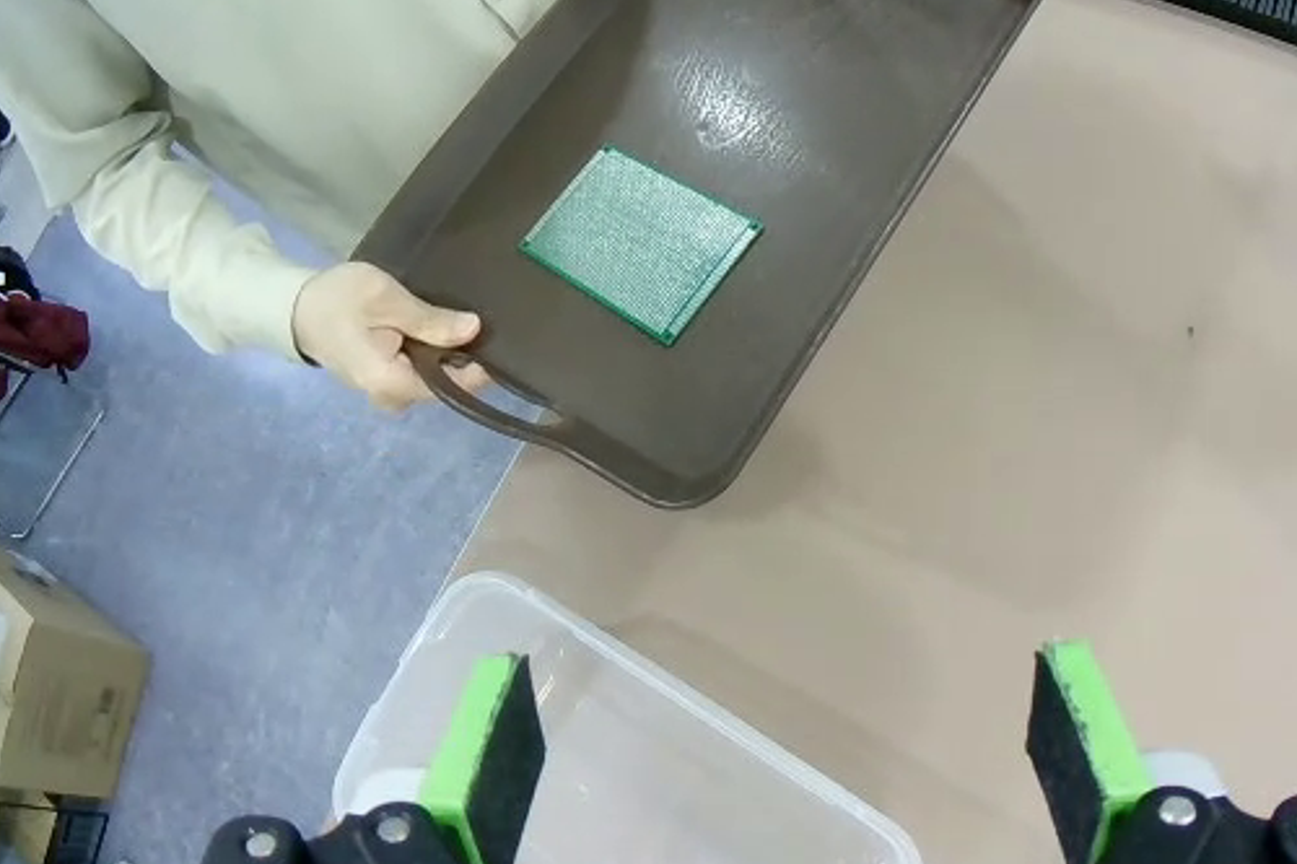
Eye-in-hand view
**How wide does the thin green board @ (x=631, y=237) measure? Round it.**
0.08 m

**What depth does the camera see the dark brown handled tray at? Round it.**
0.54 m

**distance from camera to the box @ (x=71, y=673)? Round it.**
1.42 m

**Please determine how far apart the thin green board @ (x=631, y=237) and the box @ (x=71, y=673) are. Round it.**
1.74 m

